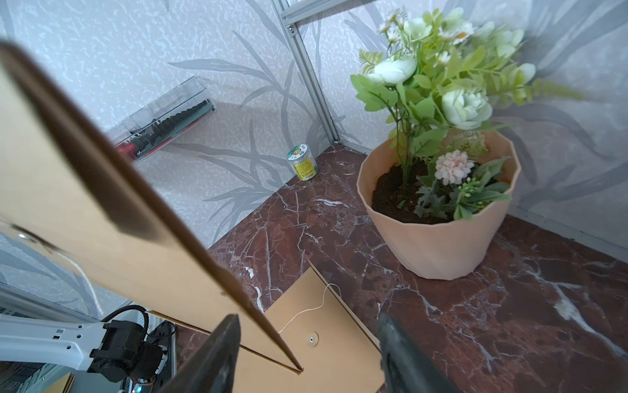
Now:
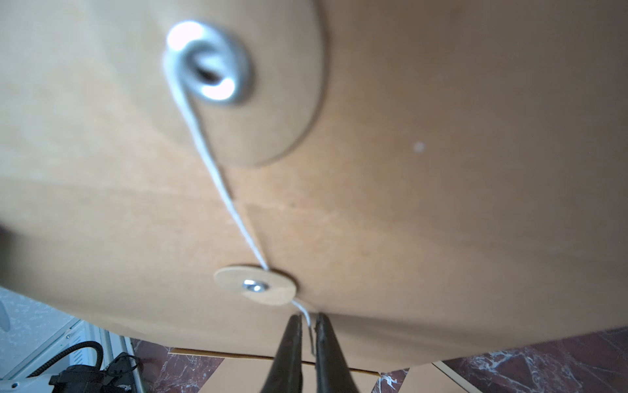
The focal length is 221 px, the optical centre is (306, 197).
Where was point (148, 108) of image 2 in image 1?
out of view
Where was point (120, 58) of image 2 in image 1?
out of view
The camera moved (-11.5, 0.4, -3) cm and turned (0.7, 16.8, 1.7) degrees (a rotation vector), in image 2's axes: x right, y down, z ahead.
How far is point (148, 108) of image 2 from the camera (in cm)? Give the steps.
Same point in image 1: out of view, so can't triangulate
Depth ≈ 3.8 cm
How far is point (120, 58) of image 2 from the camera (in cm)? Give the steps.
Same point in image 1: out of view, so can't triangulate
Depth ≈ 3.5 cm
